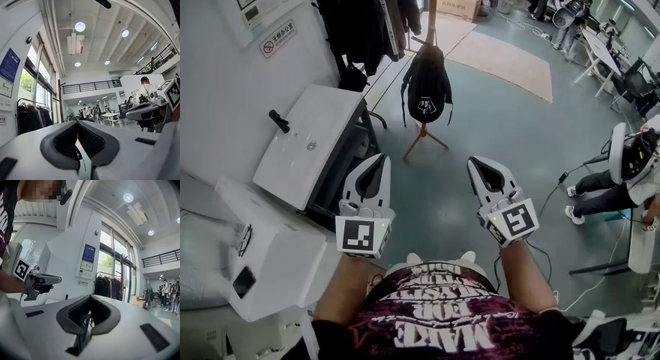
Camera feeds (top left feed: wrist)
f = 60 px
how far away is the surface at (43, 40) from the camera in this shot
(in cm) 206.9 cm
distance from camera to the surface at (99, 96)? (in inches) 231.2 in
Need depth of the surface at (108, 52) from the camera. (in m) 5.538 m
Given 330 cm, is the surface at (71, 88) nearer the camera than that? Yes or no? No
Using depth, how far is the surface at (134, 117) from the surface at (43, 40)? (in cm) 376.3 cm
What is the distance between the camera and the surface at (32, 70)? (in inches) 53.4 in
